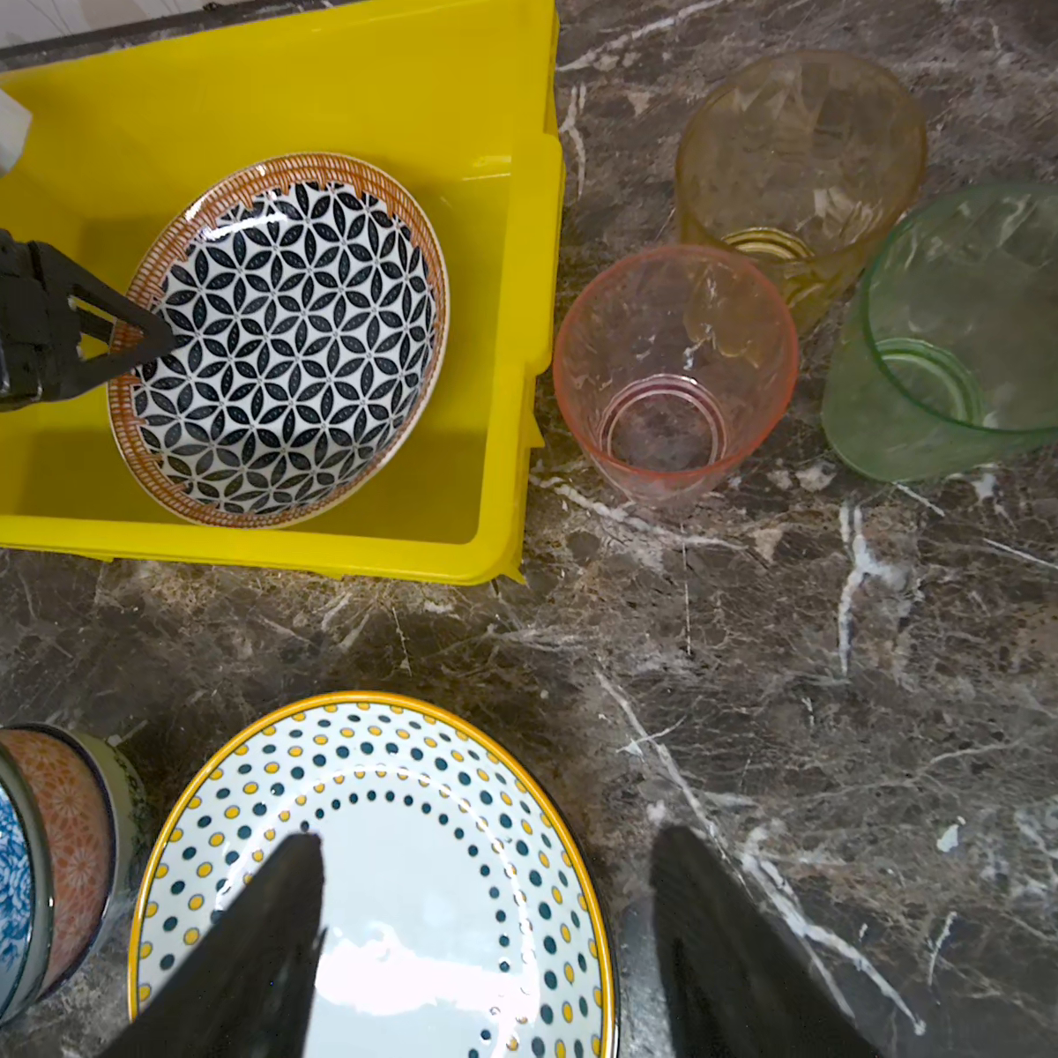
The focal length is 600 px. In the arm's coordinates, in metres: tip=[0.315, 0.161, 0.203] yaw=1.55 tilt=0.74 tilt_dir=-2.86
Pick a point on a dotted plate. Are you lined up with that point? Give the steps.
Dotted plate: pixel (467, 960)
Where the gripper would land, going straight down: (589, 737)
Error right in the picture ≈ -0.054 m
Error up in the picture ≈ -0.086 m
Picture right, in the arm's axes = (cos(yaw), sin(yaw)) = (cos(1.55), sin(1.55)) = (0.021, 1.000)
Picture up, in the arm's axes = (-sin(yaw), cos(yaw)) = (-1.000, 0.021)
Move = error right × picture right + error up × picture up = -0.054 × (0.021, 1.000) + (-0.086) × (-1.000, 0.021) = (0.085, -0.056) m
Goal = tip + move = (0.315, 0.161) + (0.085, -0.056) = (0.400, 0.105) m
Length of the move = √(0.085² + (-0.056)²) = 0.102 m
Lined up (within 0.02 m)? 0.102 ≥ 0.02, so no
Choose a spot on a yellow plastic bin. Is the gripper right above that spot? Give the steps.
Yellow plastic bin: pixel (414, 85)
Where the gripper would land, going straight down: (589, 737)
Error right in the picture ≈ -0.066 m
Error up in the picture ≈ 0.292 m
Picture right, in the arm's axes = (cos(yaw), sin(yaw)) = (cos(1.55), sin(1.55)) = (0.021, 1.000)
Picture up, in the arm's axes = (-sin(yaw), cos(yaw)) = (-1.000, 0.021)
Move = error right × picture right + error up × picture up = -0.066 × (0.021, 1.000) + 0.292 × (-1.000, 0.021) = (-0.293, -0.060) m
Goal = tip + move = (0.315, 0.161) + (-0.293, -0.060) = (0.022, 0.101) m
Length of the move = √((-0.293)² + (-0.060)²) = 0.299 m
Lined up (within 0.02 m)? 0.299 ≥ 0.02, so no
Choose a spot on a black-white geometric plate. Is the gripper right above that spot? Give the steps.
Black-white geometric plate: pixel (291, 277)
Where the gripper would land, going straight down: (589, 737)
Error right in the picture ≈ -0.164 m
Error up in the picture ≈ 0.243 m
Picture right, in the arm's axes = (cos(yaw), sin(yaw)) = (cos(1.55), sin(1.55)) = (0.021, 1.000)
Picture up, in the arm's axes = (-sin(yaw), cos(yaw)) = (-1.000, 0.021)
Move = error right × picture right + error up × picture up = -0.164 × (0.021, 1.000) + 0.243 × (-1.000, 0.021) = (-0.246, -0.159) m
Goal = tip + move = (0.315, 0.161) + (-0.246, -0.159) = (0.069, 0.002) m
Length of the move = √((-0.246)² + (-0.159)²) = 0.293 m
Lined up (within 0.02 m)? 0.293 ≥ 0.02, so no
